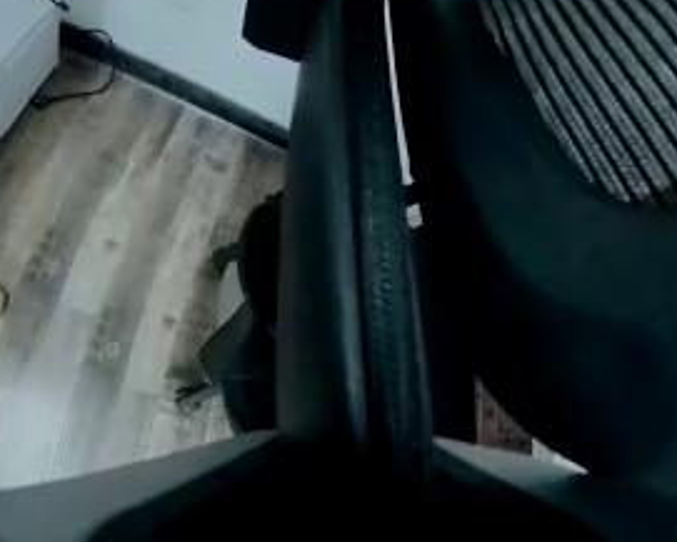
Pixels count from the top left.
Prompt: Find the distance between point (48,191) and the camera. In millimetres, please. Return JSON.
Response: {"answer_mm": 889}

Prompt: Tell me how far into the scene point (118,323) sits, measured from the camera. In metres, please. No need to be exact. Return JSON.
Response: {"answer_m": 0.93}

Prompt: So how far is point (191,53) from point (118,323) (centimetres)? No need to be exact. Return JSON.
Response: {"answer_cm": 82}

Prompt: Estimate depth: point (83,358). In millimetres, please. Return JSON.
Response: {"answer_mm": 857}

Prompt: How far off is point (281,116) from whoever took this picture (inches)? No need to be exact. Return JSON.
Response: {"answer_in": 49}

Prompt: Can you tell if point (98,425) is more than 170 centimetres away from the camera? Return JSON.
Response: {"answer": false}

